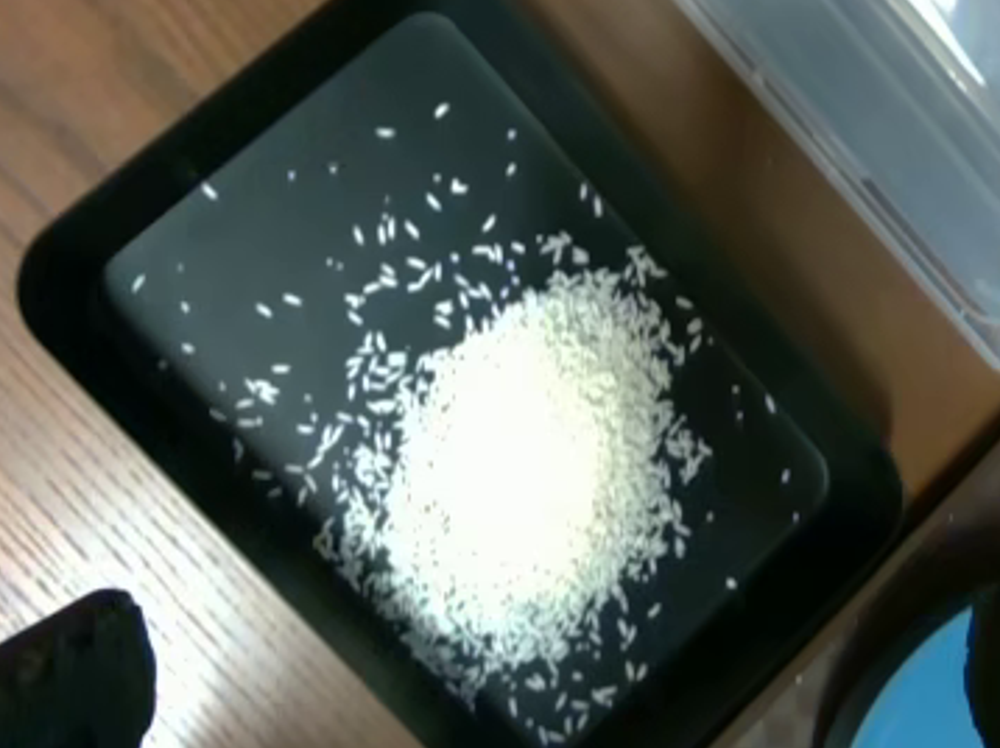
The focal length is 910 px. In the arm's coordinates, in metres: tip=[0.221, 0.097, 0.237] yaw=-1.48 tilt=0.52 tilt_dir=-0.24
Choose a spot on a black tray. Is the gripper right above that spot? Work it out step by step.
Black tray: at (213, 230)
Spot straight below the gripper: (429, 425)
Gap right in the image: about -0.078 m
Gap up in the image: about 0.070 m
Image right, in the arm's axes = (cos(yaw), sin(yaw)) = (cos(-1.48), sin(-1.48)) = (0.091, -0.996)
Image up, in the arm's axes = (-sin(yaw), cos(yaw)) = (0.996, 0.091)
Move = gap right * image right + gap up * image up = -0.078 * (0.091, -0.996) + 0.070 * (0.996, 0.091) = (0.063, 0.084) m
Goal = tip + move = (0.221, 0.097) + (0.063, 0.084) = (0.284, 0.181) m
Distance to move = sqrt(0.063^2 + 0.084^2) = 0.105 m
Lined up (within 0.02 m)? 0.105 >= 0.02, so no
